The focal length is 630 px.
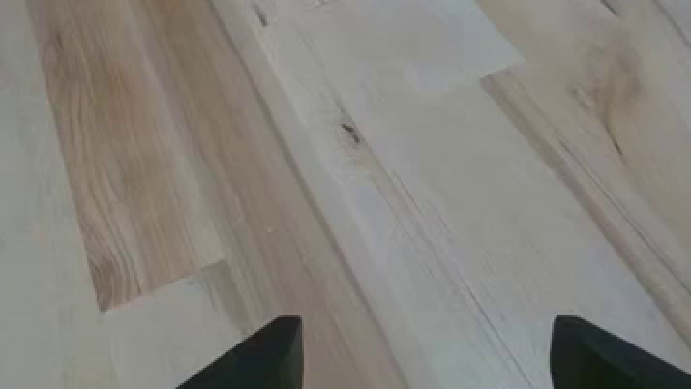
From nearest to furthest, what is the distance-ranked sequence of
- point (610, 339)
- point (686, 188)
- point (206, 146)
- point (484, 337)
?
point (610, 339) → point (484, 337) → point (686, 188) → point (206, 146)

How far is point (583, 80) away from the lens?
0.778ft

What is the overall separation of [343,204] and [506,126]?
2.58 inches

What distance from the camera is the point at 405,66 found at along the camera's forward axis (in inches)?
9.89

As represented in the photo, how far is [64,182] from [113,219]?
2.9 centimetres

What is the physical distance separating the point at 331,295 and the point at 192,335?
45 mm

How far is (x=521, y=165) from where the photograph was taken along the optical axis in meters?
0.219

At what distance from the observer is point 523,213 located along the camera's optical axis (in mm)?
208

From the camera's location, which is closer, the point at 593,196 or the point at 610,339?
the point at 610,339

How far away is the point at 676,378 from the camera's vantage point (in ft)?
0.246

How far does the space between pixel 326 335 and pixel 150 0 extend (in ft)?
0.603

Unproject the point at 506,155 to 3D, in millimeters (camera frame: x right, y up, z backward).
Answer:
(56, 13, -222)

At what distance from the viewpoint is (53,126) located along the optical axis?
0.837 feet

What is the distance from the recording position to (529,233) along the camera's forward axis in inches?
8.01

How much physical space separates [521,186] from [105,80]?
6.80 inches

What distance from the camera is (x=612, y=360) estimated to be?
8.1cm

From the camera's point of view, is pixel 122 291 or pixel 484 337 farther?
pixel 122 291

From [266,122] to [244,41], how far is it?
0.154ft

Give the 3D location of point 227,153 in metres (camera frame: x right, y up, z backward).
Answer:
(-0.043, 0.015, -0.236)

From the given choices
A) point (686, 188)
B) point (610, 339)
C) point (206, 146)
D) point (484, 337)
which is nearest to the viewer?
point (610, 339)

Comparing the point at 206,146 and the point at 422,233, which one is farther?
the point at 206,146

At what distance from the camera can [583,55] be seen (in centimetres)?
24.4

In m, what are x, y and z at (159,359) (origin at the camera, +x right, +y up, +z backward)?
(-0.057, -0.051, -0.194)
